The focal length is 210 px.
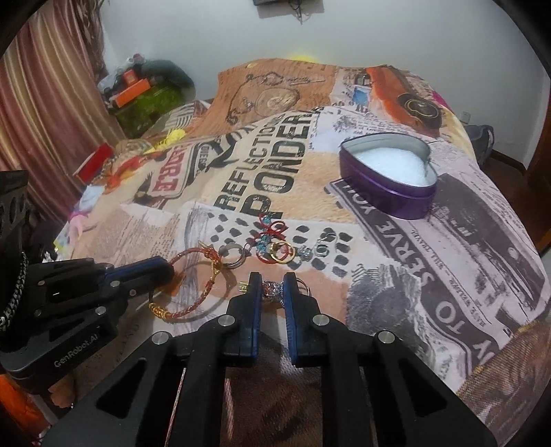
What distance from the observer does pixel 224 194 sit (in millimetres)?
213

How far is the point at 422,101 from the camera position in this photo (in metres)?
0.414

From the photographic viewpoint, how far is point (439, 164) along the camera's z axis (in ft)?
0.600

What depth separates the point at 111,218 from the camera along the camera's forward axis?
0.839 ft

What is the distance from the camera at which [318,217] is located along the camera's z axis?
176 mm

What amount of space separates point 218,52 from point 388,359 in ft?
5.651

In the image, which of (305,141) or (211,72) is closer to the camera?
(305,141)

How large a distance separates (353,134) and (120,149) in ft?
3.543

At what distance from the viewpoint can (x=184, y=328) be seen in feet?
0.396

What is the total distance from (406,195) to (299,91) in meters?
0.493

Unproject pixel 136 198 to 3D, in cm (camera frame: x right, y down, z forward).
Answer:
(-19.4, -4.3, 27.1)

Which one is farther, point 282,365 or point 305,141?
point 305,141

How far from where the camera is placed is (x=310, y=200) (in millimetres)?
193

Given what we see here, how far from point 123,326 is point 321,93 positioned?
0.570 m

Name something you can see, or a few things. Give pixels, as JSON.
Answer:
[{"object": "glittery ring", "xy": [274, 291]}, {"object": "heart tin", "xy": [387, 175]}]

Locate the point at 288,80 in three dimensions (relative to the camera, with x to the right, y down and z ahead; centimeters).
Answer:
(6.2, -43.9, 52.2)

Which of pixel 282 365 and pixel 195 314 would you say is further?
pixel 195 314

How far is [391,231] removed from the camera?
147 mm
